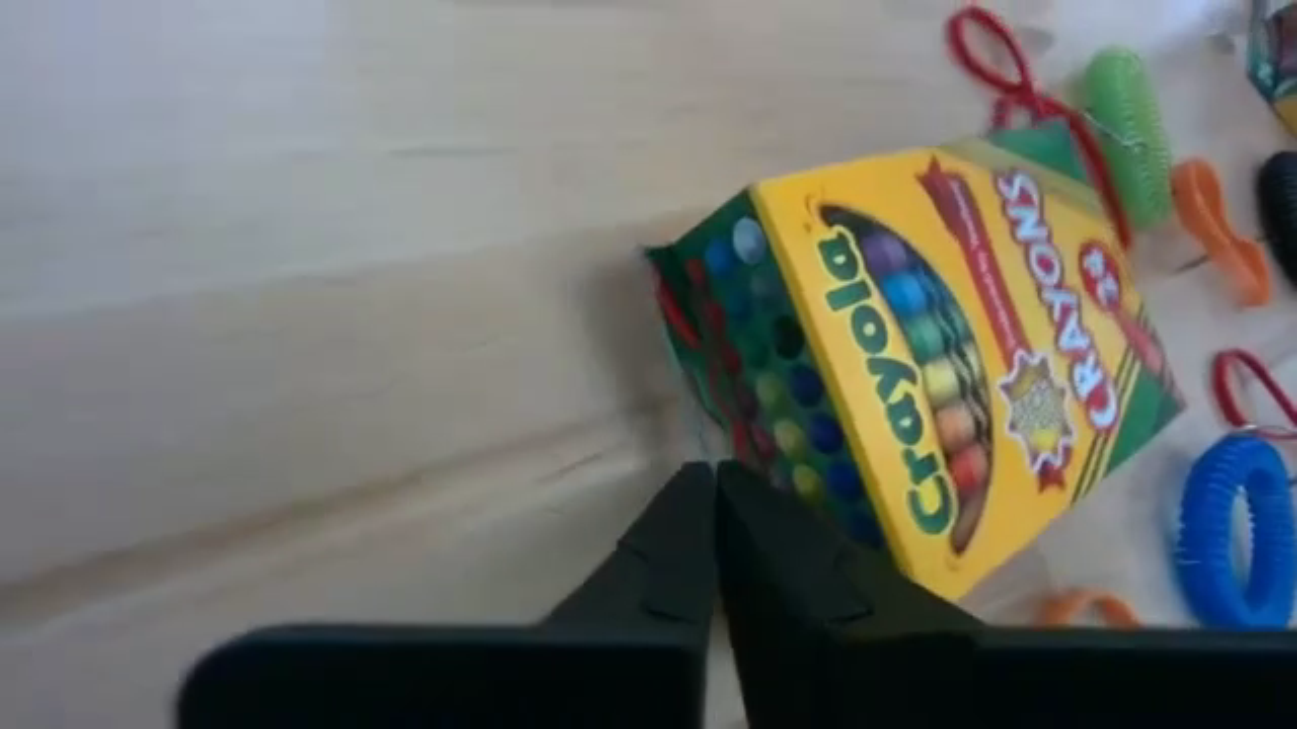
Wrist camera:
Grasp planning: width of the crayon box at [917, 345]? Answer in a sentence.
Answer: Side to side, the width of the crayon box at [917, 345] is about 7.0 centimeters.
